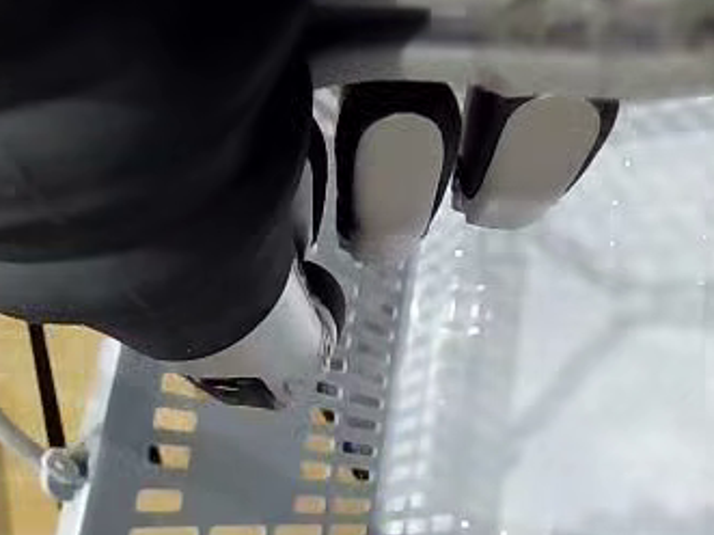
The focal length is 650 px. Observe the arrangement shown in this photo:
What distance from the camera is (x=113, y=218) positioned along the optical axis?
0.061 metres

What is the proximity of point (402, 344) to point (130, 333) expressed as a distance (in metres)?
0.283

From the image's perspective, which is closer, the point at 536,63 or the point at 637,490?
the point at 536,63

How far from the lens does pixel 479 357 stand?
339 millimetres

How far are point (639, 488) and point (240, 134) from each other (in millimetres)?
284

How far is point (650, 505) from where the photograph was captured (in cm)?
28.7

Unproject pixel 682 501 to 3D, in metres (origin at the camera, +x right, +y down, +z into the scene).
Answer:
(0.134, 0.098, 0.282)

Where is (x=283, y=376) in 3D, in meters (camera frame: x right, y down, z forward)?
(-0.012, 0.018, 0.105)

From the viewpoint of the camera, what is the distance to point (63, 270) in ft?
0.216

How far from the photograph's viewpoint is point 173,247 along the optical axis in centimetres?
6.6

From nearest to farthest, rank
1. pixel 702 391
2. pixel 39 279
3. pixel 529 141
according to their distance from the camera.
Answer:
pixel 39 279
pixel 529 141
pixel 702 391

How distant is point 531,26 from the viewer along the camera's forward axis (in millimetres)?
69

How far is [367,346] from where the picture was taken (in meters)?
0.322

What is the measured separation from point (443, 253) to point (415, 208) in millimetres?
256

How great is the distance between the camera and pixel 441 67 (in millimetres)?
75

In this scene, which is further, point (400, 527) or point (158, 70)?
point (400, 527)

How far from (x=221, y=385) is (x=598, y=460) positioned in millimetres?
249

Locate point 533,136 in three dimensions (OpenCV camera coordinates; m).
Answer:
(0.023, -0.017, 0.094)

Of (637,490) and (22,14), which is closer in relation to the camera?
(22,14)

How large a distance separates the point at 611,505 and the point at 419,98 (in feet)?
0.869

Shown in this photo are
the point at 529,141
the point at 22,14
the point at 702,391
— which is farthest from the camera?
the point at 702,391

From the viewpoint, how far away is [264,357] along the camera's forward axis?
0.092 metres

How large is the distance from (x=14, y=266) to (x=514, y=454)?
11.57 inches
